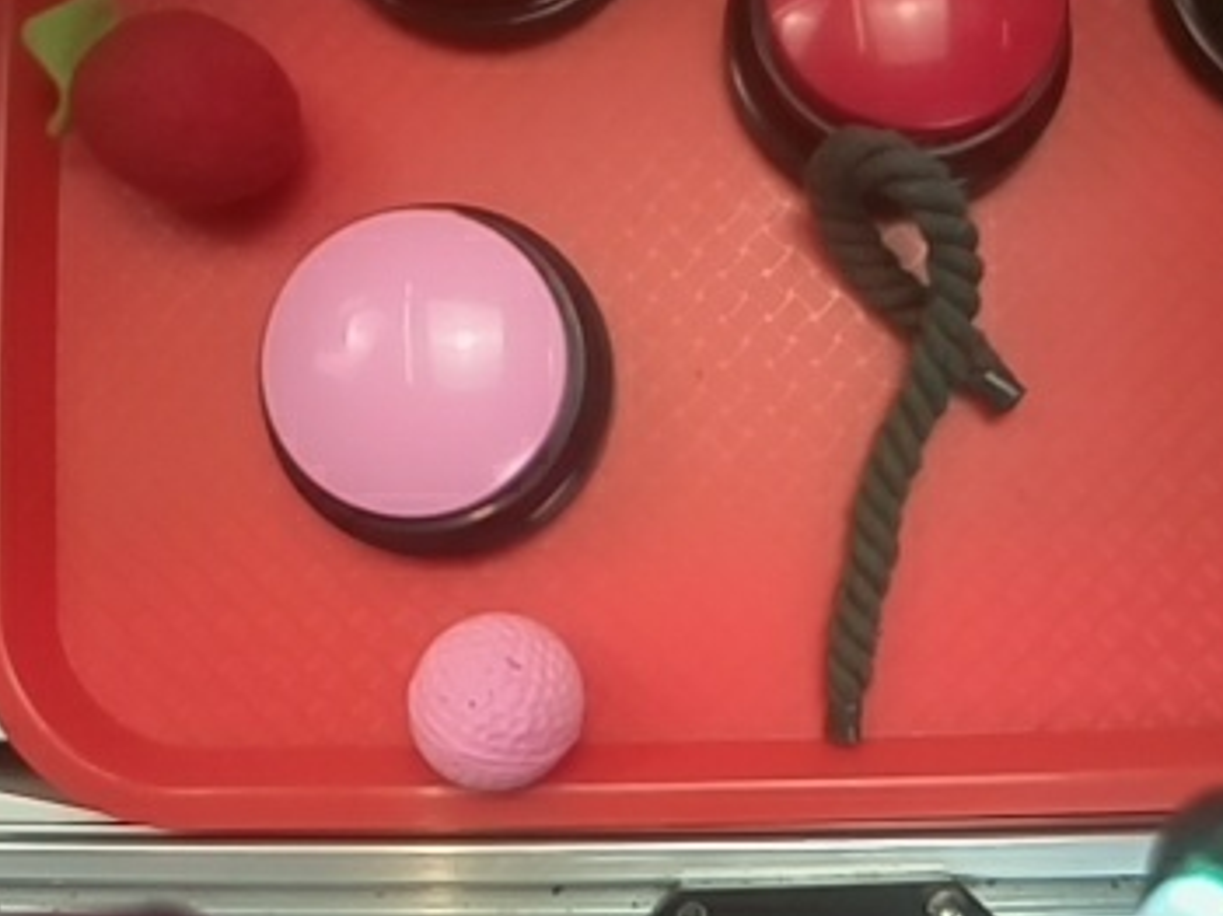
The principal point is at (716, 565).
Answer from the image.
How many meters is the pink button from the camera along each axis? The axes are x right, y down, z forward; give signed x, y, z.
(-0.065, -0.044, 0.258)
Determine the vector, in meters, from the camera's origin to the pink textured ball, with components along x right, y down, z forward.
(-0.048, 0.030, 0.258)
